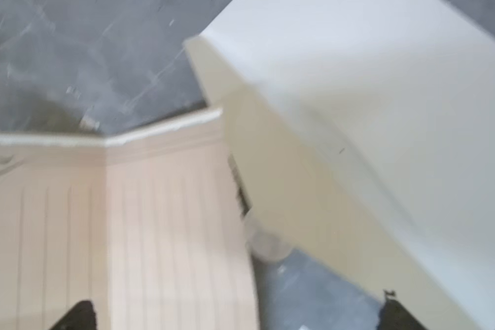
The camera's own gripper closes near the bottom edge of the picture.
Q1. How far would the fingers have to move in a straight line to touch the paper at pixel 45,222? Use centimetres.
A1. roughly 14.6 cm

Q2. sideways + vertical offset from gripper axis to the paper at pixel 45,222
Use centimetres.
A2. 11.0 cm to the left / 4.4 cm down

